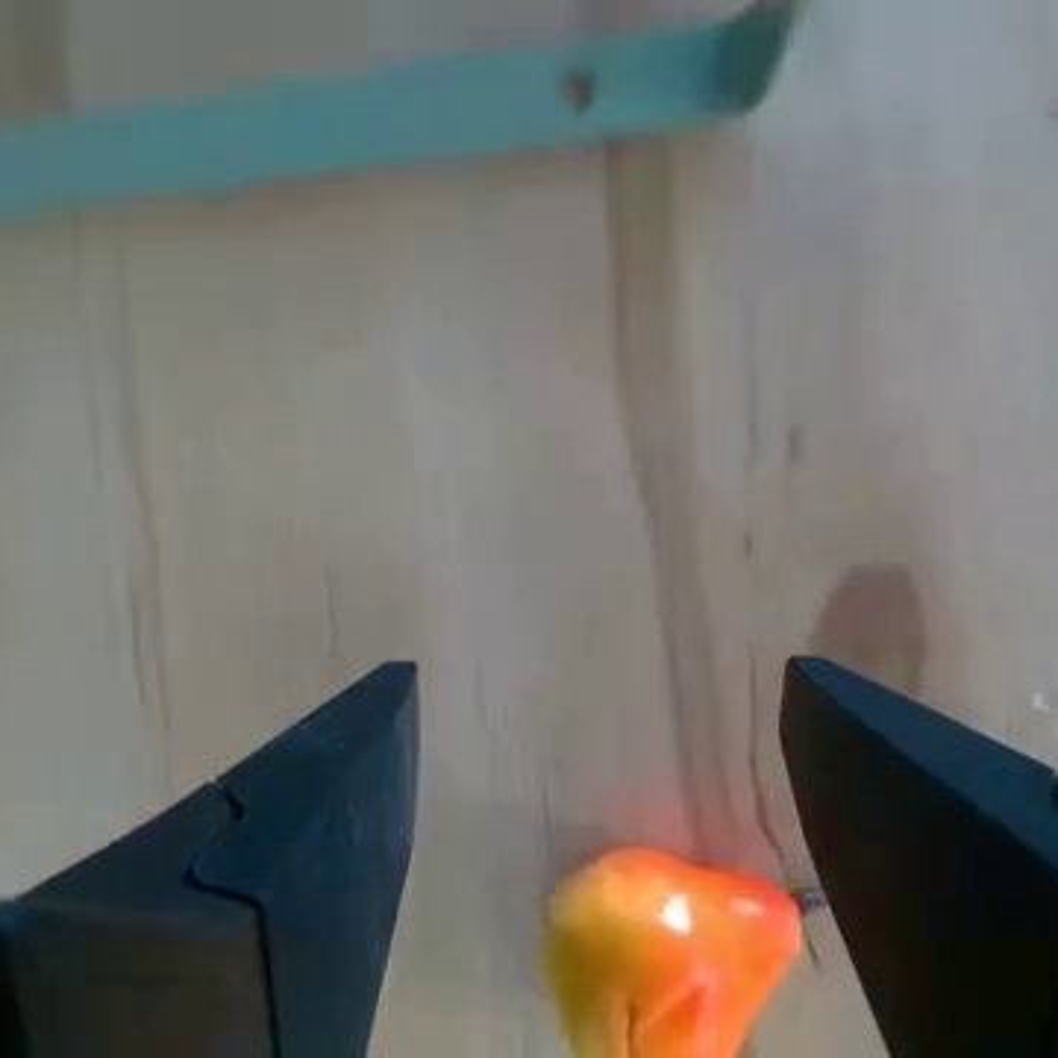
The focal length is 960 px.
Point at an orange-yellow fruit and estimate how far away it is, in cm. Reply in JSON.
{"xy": [665, 947], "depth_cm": 13.2}
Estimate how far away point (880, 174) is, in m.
0.142
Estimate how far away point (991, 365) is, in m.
0.141
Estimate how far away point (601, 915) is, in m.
0.135
